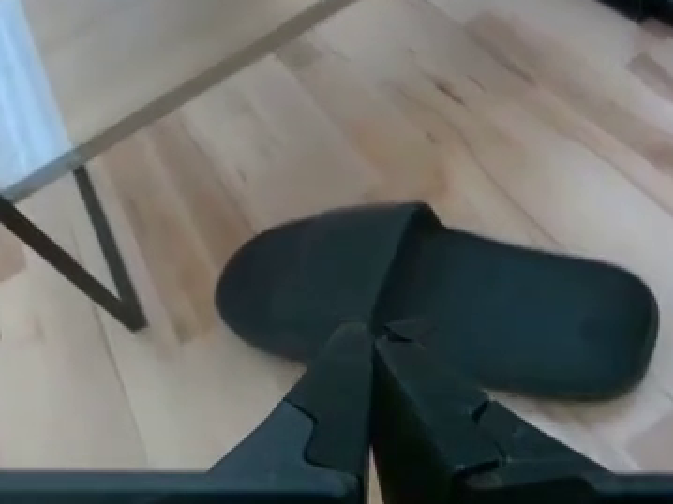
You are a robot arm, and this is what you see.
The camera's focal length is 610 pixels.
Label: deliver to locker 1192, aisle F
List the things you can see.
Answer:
dark slide sandal, wood floor, glass-like surface with dark metal leg, black gripper
What's the depth to the spot at pixel (372, 225)? Use centimetres.
Answer:
32.6
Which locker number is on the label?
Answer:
locker 1192
distance from camera to the spot at pixel (415, 439)? Use centimetres.
Answer:
7.5
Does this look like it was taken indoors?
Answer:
Yes, it looks like an indoor scene.
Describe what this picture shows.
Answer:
A dark slide sandal lies on a light wood floor, with a dark angled metal leg to the left and black gripper jaws at the bottom.
Report the depth value at the spot at pixel (304, 118). Use centimetres.
Answer:
47.1
How far back from the lens is the black slide @ (460, 306)? Use centimetres.
Answer:
32.6
